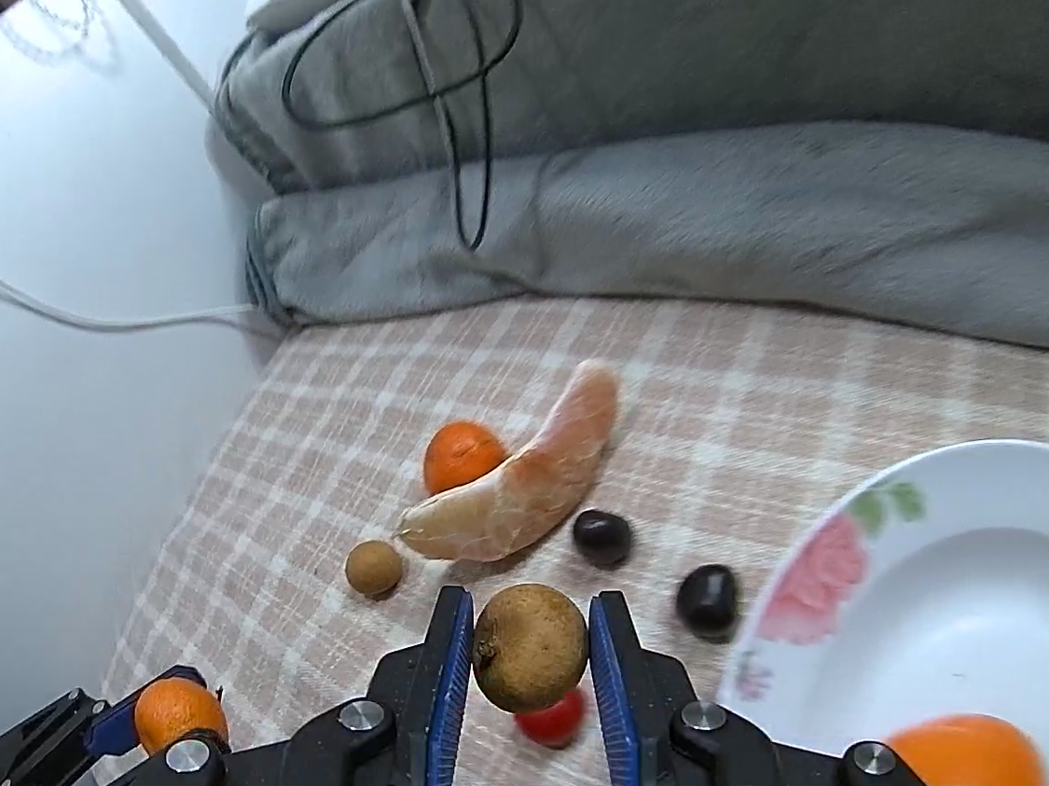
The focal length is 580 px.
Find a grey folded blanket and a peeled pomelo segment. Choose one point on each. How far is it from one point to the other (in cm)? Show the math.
Grey folded blanket: pixel (754, 216), depth ~ 21.8 cm
Peeled pomelo segment: pixel (522, 498), depth ~ 22.3 cm
Offset across the image ~ 15.6 cm
Depth offset = 22.3 - 21.8 = 0.5 cm
Straight-line distance = sqrt(offset across the image**2 + depth offset**2) = sqrt(15.6**2 + 0.5**2) = 15.6 cm
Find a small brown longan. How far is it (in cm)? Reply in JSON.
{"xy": [529, 646], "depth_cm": 11.0}
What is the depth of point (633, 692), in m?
0.085
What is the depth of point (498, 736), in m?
0.197
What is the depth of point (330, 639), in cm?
25.4
